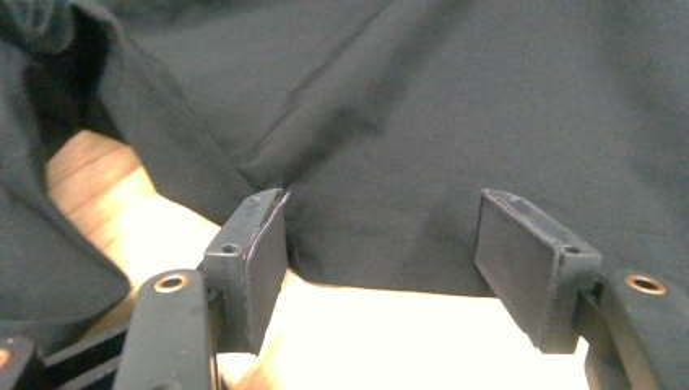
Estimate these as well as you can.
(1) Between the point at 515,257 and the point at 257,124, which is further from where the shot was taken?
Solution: the point at 257,124
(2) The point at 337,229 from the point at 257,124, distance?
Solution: about 2.4 in
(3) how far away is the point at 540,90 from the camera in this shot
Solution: about 7.2 in
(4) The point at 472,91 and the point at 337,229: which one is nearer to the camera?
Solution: the point at 337,229
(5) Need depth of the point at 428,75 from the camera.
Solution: about 7.0 in
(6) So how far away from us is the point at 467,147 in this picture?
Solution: about 6.8 in
